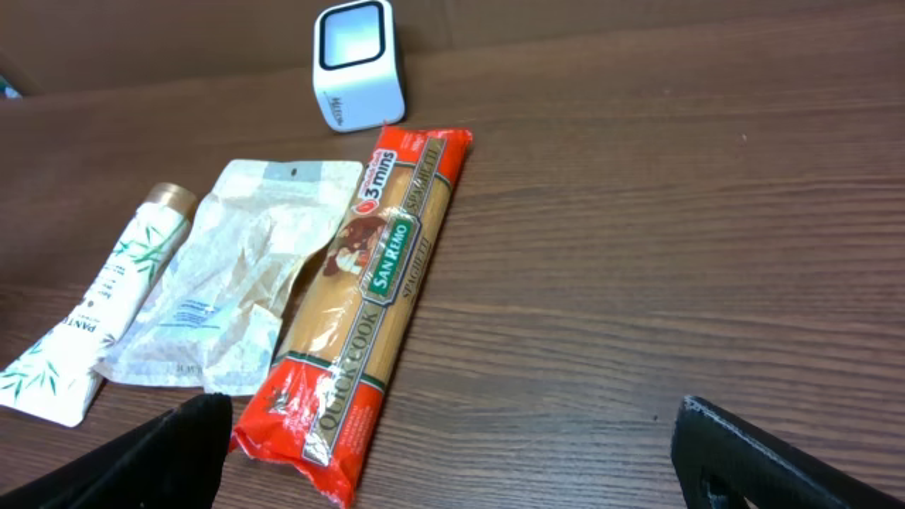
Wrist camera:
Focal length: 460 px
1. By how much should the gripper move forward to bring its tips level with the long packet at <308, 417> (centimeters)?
13
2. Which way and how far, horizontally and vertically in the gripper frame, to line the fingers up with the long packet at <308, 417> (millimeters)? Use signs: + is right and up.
-82, -125
